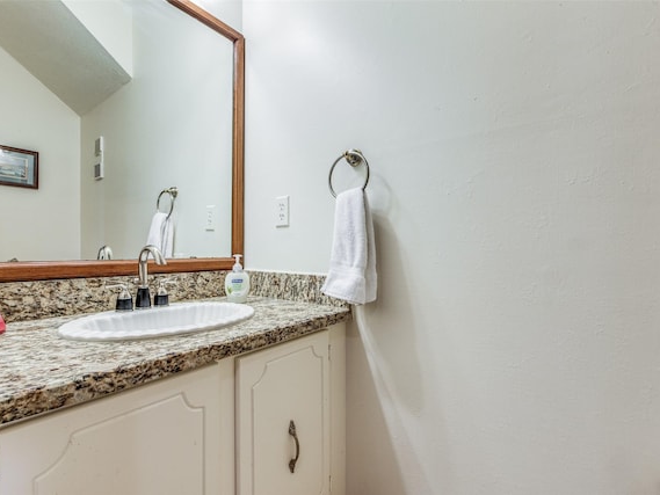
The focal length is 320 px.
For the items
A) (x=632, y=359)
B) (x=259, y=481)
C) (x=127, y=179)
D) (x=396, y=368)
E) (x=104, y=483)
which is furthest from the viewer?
(x=127, y=179)

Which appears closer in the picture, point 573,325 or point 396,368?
point 573,325

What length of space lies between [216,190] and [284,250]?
1.40ft

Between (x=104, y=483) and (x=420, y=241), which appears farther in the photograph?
(x=420, y=241)

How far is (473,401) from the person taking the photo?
0.80m

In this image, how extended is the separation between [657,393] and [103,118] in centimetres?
160

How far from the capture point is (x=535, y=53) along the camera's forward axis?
72 centimetres

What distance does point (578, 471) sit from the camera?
680mm

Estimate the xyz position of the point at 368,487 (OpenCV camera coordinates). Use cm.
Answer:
(12, 73, 98)

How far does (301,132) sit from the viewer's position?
3.79 ft

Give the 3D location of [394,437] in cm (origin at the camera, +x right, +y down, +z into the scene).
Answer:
(19, 55, 93)

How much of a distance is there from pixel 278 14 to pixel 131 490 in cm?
151

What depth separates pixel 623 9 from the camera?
63 cm

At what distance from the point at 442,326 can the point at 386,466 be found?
46cm

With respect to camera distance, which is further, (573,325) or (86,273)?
(86,273)

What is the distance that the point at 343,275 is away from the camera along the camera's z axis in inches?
35.7

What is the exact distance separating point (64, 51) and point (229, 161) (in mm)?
596

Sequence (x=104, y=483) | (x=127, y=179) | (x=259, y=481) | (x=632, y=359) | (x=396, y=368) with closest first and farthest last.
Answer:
(x=104, y=483), (x=632, y=359), (x=259, y=481), (x=396, y=368), (x=127, y=179)

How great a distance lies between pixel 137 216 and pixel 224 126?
0.51 m

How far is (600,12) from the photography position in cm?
65

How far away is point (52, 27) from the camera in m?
0.94

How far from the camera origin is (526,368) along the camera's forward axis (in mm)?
736

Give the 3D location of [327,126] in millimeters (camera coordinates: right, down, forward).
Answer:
(-9, -406, 1082)
